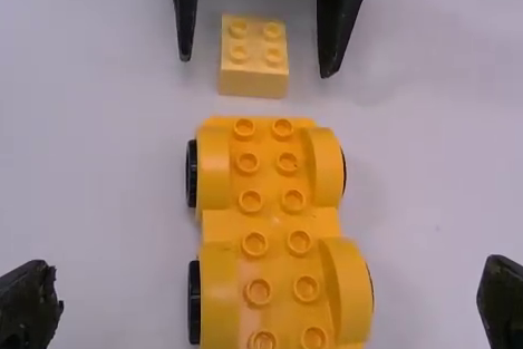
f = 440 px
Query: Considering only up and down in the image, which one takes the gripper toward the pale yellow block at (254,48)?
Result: Up
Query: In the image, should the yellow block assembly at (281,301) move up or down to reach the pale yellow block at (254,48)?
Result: Up
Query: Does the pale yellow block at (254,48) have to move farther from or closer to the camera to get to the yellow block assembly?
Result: Closer
